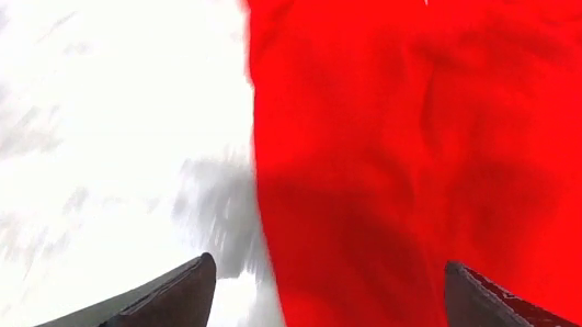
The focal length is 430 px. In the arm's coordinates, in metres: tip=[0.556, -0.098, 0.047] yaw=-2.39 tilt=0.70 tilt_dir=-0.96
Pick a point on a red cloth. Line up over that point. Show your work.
Red cloth: pixel (483, 111)
Where the gripper would land: (323, 250)
Offset right in the picture: about 0.061 m
Offset up in the picture: about 0.055 m
Picture right, in the arm's axes = (cos(yaw), sin(yaw)) = (cos(-2.39), sin(-2.39)) = (-0.731, -0.683)
Picture up, in the arm's axes = (-sin(yaw), cos(yaw)) = (0.683, -0.731)
Move = offset right * picture right + offset up * picture up = 0.061 * (-0.731, -0.683) + 0.055 * (0.683, -0.731) = (-0.007, -0.082) m
Goal = tip + move = (0.556, -0.098) + (-0.007, -0.082) = (0.549, -0.180) m
Distance to move = sqrt((-0.007)^2 + (-0.082)^2) = 0.082 m
Lined up already (within 0.02 m)? 0.082 >= 0.02, so no
